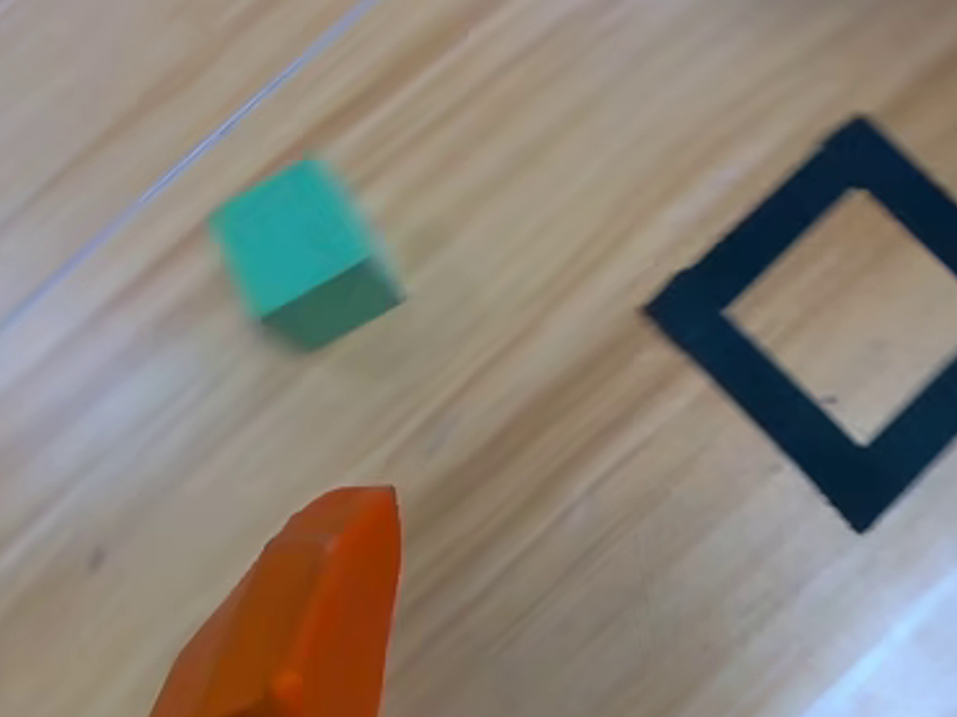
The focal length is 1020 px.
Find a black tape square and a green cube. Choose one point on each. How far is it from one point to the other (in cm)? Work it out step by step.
Black tape square: at (860, 477), depth ≈ 32.5 cm
Green cube: at (309, 267), depth ≈ 30.7 cm
Offset across the image ≈ 18.1 cm
Depth offset = 32.5 − 30.7 = 1.8 cm
Straight-line distance = √(offset across the image² + depth offset²) = √(18.1² + 1.8²) = 18.2 cm
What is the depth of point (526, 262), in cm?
34.5
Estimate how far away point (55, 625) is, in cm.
33.7
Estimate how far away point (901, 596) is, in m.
0.32
